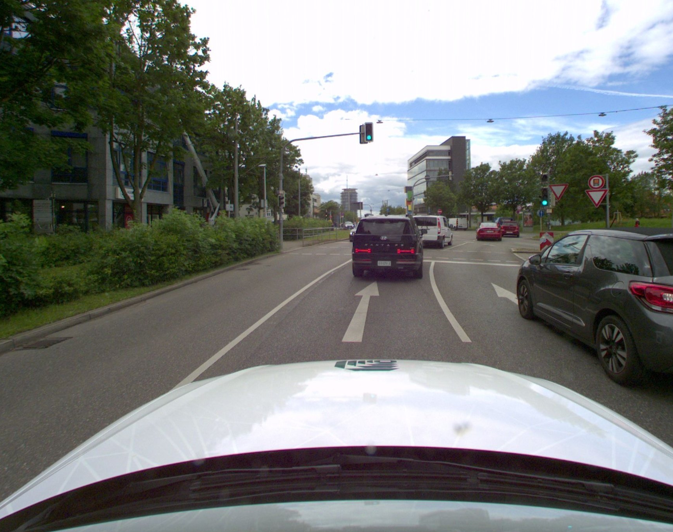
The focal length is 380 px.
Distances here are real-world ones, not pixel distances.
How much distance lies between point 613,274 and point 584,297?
0.52m

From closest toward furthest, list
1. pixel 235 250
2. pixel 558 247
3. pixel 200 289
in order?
pixel 558 247 → pixel 200 289 → pixel 235 250

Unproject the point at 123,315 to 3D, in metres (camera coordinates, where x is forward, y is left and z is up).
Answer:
(7.31, 3.84, -0.85)

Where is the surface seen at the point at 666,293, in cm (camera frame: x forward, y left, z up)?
(296, -269, -22)

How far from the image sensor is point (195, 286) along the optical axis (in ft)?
33.1

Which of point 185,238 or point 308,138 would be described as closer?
point 185,238

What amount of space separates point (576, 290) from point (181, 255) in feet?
30.8

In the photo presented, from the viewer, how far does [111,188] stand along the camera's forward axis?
78.2 ft

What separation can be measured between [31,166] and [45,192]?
12.7 m

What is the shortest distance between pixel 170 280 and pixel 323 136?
38.8ft

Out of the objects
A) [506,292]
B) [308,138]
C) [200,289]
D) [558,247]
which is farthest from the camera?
[308,138]

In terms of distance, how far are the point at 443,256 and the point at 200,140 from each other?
24741 millimetres

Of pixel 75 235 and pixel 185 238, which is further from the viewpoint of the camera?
pixel 75 235

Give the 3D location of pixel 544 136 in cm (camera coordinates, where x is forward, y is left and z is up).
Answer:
(5135, -3023, 1848)

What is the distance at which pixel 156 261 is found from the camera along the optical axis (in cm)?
961

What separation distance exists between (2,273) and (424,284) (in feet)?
25.6

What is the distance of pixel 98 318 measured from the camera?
730 centimetres

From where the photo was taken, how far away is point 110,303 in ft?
25.8

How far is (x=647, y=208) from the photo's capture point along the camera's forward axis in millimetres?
71367

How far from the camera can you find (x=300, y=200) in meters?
66.2

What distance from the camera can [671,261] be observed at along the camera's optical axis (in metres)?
3.09

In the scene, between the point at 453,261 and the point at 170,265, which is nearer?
the point at 170,265

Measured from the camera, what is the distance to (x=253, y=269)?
13.2 m
